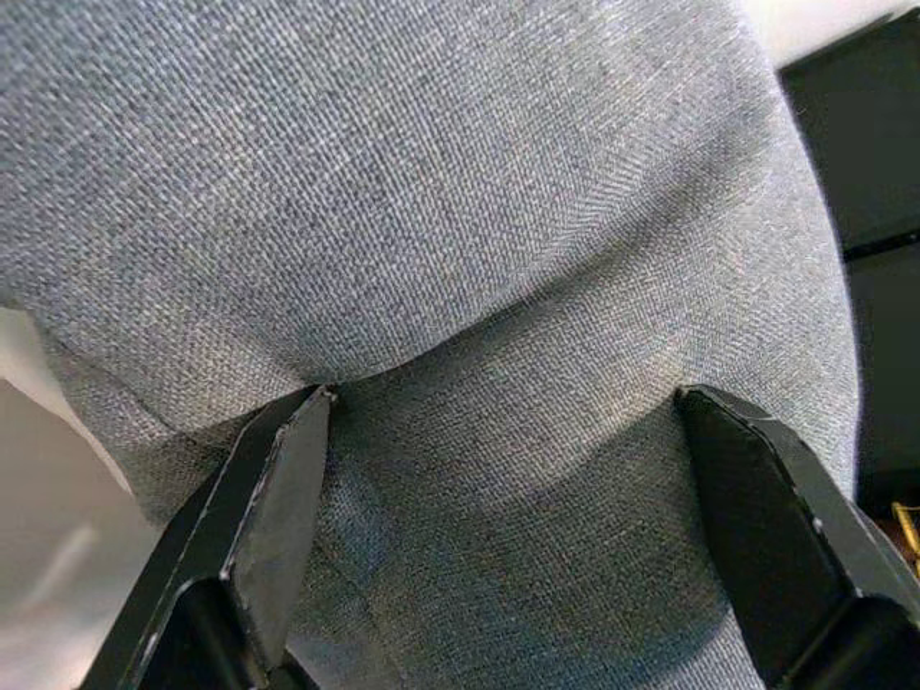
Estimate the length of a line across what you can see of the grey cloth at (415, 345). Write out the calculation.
Physical size: about 15.2 cm
Opposite edges: (43, 345), (856, 345)
Size in the image = 856 - 43 = 813 px
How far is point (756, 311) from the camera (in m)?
0.12
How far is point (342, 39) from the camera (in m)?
0.07
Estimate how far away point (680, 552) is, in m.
0.10
